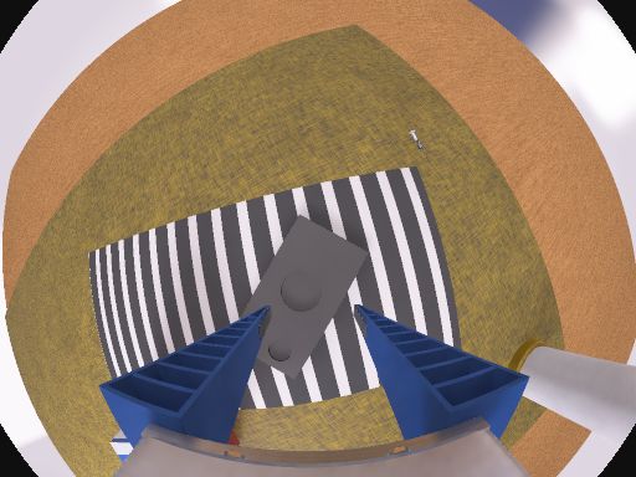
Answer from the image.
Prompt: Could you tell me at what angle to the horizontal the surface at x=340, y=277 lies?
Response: Around 0 degrees

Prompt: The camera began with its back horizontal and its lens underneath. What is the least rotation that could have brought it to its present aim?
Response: Around 10 degrees

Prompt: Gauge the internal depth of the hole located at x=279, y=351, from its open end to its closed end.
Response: Around 0.4 cm

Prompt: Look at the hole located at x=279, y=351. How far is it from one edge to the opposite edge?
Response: Around 2.3 cm

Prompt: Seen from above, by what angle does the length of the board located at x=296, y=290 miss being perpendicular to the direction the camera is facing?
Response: Around 61 degrees

